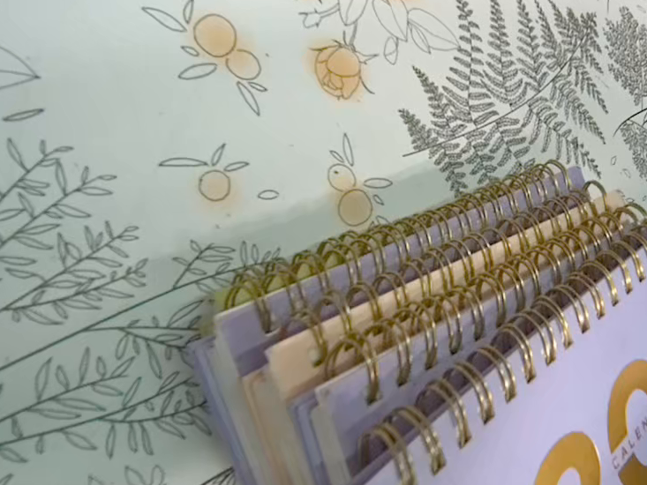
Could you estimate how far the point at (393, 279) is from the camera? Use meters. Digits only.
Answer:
0.159
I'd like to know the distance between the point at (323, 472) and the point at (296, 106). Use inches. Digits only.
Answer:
4.3
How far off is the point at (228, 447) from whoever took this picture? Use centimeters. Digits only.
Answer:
15.7
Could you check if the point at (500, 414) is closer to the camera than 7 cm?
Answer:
no
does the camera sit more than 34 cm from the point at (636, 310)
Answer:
no
